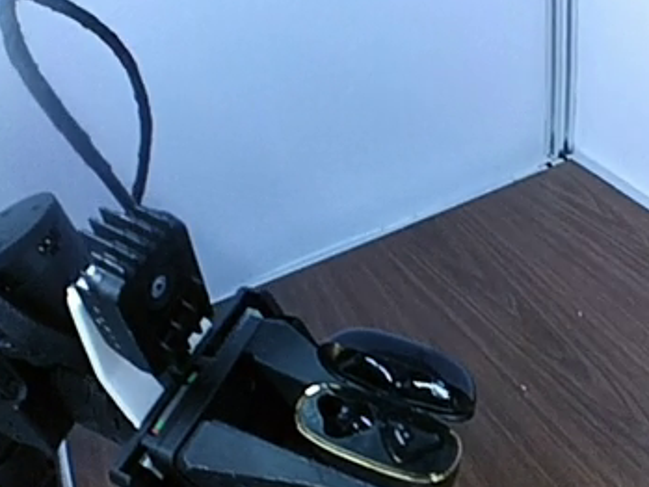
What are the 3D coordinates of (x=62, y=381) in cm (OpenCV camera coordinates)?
(-13.4, 7.1, 29.9)

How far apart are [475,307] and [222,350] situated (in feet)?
1.426

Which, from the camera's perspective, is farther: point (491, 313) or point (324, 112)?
point (324, 112)

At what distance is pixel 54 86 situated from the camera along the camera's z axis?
1.859 ft

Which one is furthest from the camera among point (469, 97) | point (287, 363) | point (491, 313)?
point (469, 97)

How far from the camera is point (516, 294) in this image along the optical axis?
62.9 cm

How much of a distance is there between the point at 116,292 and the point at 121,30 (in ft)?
1.547

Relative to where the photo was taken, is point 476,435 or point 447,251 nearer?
point 476,435

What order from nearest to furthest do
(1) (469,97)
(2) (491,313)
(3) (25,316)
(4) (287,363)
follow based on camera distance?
(4) (287,363)
(3) (25,316)
(2) (491,313)
(1) (469,97)

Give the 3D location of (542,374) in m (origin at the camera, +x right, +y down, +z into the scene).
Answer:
(0.195, 0.122, 0.543)

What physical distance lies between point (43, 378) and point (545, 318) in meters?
0.467

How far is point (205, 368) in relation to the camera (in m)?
0.233

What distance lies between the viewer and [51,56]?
550mm

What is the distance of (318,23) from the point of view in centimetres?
64.3

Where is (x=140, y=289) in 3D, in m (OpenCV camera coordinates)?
(-0.054, 0.014, 0.179)

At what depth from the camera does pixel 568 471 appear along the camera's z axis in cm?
46.1

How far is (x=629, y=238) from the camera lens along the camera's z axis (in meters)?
0.661

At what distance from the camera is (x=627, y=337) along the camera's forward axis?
55.4 cm

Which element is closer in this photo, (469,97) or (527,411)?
(527,411)

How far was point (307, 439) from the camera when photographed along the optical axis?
0.211 metres

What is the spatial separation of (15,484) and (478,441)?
1.339ft

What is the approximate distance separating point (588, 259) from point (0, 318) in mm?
582

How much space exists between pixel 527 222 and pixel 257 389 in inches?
22.00
